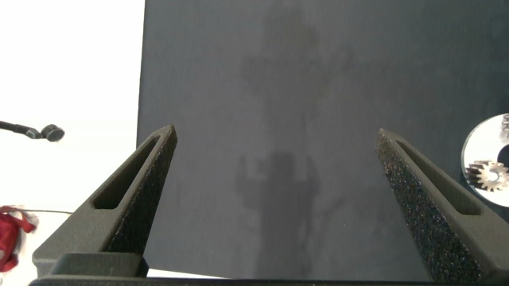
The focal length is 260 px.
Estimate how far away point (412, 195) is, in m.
0.095
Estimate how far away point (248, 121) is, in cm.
43.5
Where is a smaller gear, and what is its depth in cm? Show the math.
Location: (488, 171)
Edge pixels: (487, 160), (487, 190)
Span in pixels = 190 − 160 = 30 px
True span ≈ 4.3 cm
Depth = focal length × true span ÷ span in pixels = 260 × 4.3 ÷ 30 = 37.3 cm
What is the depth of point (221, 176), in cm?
43.8
